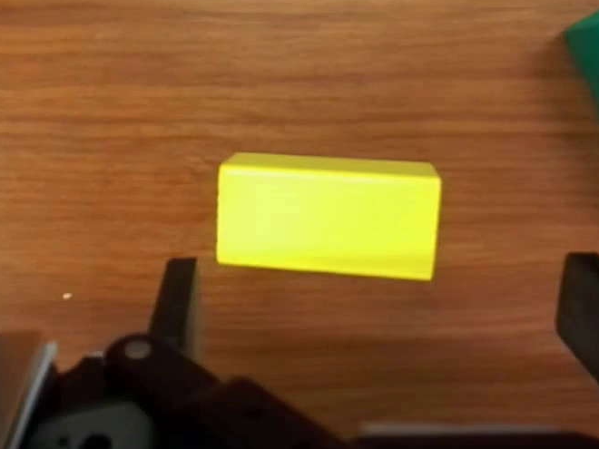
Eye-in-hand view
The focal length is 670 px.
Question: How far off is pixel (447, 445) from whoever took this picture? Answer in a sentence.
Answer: From where the picture was taken, pixel (447, 445) is about 9.5 centimeters away.

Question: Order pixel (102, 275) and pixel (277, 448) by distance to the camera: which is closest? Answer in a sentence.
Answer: Of pixel (102, 275) and pixel (277, 448), the camera is closer to pixel (277, 448).

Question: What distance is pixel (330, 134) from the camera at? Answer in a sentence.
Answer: The z-distance from the camera to pixel (330, 134) is 22.0 centimeters.

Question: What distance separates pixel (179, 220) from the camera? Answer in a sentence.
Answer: Pixel (179, 220) has a depth from the camera of 23.3 centimeters.

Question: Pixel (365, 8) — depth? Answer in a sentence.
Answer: The range from the camera to pixel (365, 8) is 20.9 centimeters.

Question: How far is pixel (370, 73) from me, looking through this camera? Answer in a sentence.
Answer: The camera sees pixel (370, 73) at a depth of 21.4 centimeters.

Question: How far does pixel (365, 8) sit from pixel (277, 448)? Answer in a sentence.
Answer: Pixel (365, 8) lies at a distance from pixel (277, 448) of about 16.0 centimeters.

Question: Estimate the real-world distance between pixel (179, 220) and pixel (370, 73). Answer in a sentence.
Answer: The distance from pixel (179, 220) to pixel (370, 73) is 8.3 centimeters.

